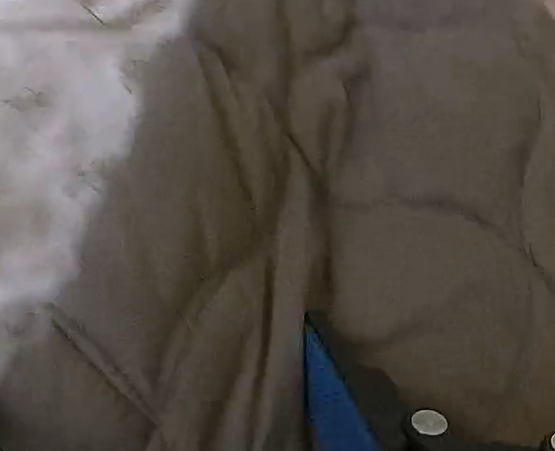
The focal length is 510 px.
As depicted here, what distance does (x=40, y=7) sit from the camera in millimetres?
226

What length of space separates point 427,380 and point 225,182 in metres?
0.07

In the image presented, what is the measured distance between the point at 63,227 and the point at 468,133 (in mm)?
148

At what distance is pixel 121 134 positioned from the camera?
218 mm

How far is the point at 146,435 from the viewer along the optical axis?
10.0cm

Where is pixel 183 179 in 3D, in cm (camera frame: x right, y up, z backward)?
(-2.3, 1.1, -12.4)

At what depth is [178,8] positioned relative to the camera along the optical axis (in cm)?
29.0

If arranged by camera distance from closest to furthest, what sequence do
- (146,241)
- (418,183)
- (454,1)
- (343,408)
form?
1. (343,408)
2. (146,241)
3. (418,183)
4. (454,1)

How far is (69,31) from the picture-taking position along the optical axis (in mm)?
229

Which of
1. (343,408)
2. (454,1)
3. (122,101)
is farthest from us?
(122,101)

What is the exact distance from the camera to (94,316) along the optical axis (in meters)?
0.10

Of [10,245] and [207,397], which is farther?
[10,245]

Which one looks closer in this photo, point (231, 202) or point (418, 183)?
point (231, 202)

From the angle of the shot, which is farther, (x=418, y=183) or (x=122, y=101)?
(x=122, y=101)

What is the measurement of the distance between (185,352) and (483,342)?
0.245 feet

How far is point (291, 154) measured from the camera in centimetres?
14.8

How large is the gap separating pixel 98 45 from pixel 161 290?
0.18 m

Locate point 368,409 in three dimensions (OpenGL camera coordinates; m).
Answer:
(0.017, -0.031, -0.084)

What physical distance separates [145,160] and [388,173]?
0.07 meters

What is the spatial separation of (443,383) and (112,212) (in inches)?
3.53

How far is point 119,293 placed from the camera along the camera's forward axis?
4.21 inches

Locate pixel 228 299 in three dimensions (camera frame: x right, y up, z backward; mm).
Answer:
(-11, -17, -115)

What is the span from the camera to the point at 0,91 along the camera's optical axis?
0.629 feet
